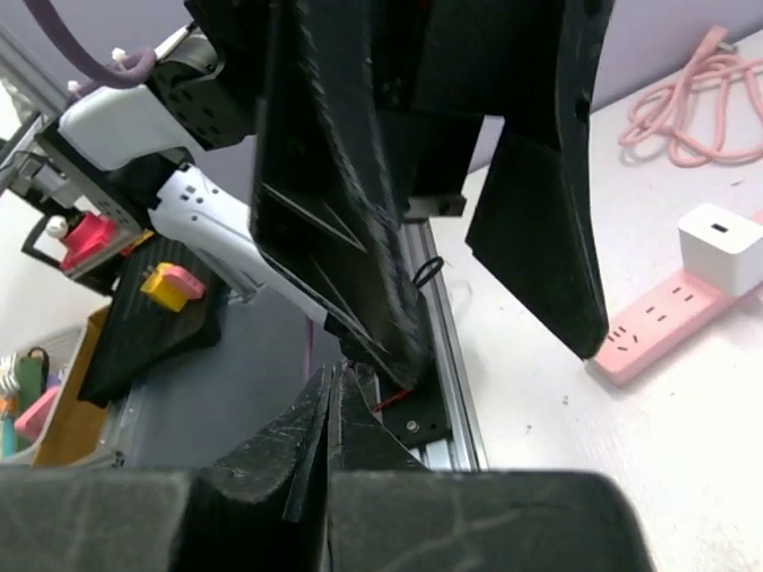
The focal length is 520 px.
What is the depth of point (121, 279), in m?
1.095
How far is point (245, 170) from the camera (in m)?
0.713
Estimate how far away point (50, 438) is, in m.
1.017
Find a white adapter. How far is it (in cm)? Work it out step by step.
Location: (724, 247)
Endpoints: (720, 208), (720, 291)
Apparent size = 291 - 208 = 83 px
Real size ≈ 6.7 cm
Depth = focal length * real size / apparent size = 520 * 6.7 / 83 = 42.0 cm
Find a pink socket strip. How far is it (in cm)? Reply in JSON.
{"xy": [658, 329], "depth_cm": 43.2}
